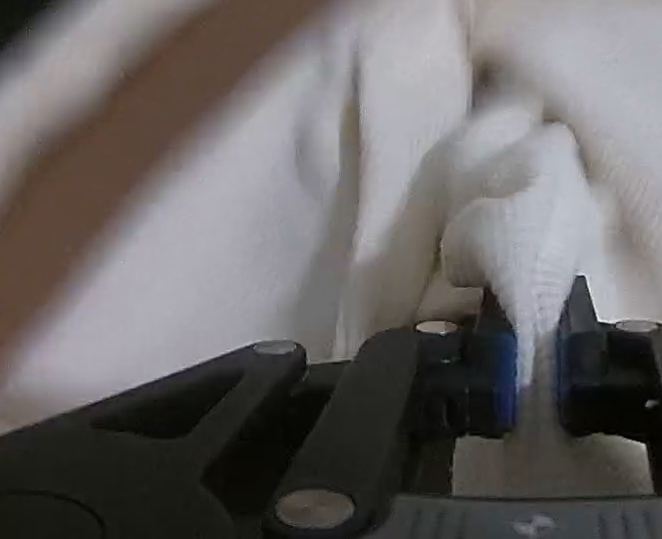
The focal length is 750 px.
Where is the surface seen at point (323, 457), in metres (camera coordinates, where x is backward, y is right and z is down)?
(-0.078, -0.001, 0.020)

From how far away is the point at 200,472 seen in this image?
75mm

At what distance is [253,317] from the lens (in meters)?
0.224

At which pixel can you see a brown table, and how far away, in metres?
(169, 140), 0.291 metres

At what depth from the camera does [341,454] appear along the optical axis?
0.078 m

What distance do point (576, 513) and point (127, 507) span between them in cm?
4.3

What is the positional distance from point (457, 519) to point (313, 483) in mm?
15

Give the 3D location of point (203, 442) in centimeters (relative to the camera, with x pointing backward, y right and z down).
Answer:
(-8.1, -1.5, 1.9)

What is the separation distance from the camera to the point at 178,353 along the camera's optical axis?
22.1 cm

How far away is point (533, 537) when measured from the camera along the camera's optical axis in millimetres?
63

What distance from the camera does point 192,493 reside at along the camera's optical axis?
0.236 feet

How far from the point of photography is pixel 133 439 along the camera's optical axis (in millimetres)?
81

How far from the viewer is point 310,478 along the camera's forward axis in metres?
0.075
